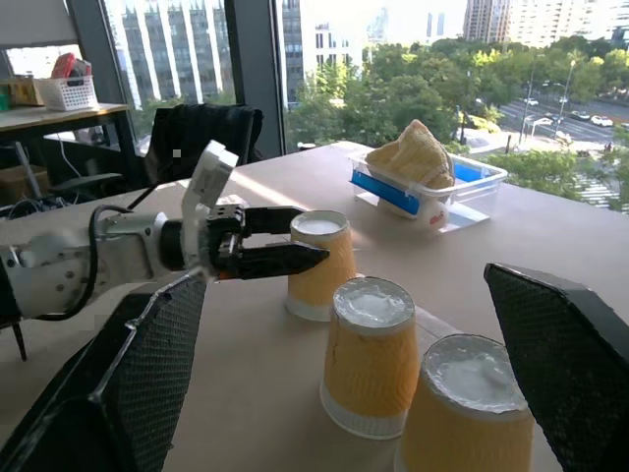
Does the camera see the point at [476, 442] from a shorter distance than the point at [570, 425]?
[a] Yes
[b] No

b

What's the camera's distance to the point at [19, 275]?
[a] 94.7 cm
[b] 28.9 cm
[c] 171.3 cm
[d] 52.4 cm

b

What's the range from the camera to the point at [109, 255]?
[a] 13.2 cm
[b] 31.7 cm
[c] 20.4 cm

b

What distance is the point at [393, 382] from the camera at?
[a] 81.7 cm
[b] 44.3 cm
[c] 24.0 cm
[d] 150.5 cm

c

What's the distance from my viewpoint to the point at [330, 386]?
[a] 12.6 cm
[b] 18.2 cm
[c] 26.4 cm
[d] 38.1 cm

c

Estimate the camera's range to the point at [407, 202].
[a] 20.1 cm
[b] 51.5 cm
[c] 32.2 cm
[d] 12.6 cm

b

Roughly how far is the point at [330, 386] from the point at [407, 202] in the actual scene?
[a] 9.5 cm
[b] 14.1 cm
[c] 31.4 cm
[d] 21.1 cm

c

